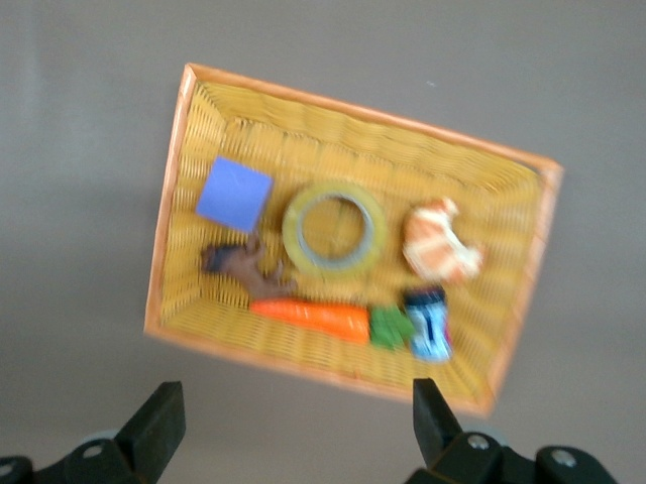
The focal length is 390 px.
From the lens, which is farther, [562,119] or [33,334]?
[33,334]

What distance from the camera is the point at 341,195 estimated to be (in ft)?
1.447

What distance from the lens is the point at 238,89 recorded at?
14.94 inches

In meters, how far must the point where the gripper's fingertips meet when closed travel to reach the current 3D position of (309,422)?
0.372

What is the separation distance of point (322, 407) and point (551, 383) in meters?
0.292

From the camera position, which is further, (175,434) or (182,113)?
(182,113)

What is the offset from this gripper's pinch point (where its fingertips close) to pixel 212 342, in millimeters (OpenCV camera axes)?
(-111, 47, 256)

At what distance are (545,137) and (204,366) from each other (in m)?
0.493

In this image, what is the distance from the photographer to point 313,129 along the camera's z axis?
42.4 centimetres

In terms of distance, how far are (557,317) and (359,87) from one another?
1.208 ft

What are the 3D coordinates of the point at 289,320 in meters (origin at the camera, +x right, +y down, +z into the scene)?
(-0.042, 0.089, 0.454)

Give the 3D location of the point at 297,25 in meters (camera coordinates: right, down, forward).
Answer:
(-0.031, -0.244, 0.434)

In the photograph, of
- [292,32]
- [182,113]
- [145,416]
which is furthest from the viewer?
[292,32]

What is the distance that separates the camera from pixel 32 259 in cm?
46.6

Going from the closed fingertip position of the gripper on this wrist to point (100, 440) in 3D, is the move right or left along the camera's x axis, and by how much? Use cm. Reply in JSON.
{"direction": "left", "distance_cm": 5.3}

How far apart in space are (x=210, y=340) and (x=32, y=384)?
0.860ft

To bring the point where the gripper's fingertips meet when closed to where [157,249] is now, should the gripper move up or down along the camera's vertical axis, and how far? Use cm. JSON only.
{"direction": "up", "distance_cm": 5.4}

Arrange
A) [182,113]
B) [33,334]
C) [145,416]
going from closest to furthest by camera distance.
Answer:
[145,416]
[182,113]
[33,334]

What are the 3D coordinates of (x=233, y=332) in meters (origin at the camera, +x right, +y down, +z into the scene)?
(-0.103, 0.100, 0.438)

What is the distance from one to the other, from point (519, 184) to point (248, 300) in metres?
0.334

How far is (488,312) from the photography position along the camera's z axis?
0.448 m

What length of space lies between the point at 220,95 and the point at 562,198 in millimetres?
405

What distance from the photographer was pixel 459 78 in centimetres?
44.2

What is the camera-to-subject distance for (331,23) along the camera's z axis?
0.434m

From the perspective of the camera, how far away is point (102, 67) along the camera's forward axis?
0.439m

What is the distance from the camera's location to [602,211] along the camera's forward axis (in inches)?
18.22
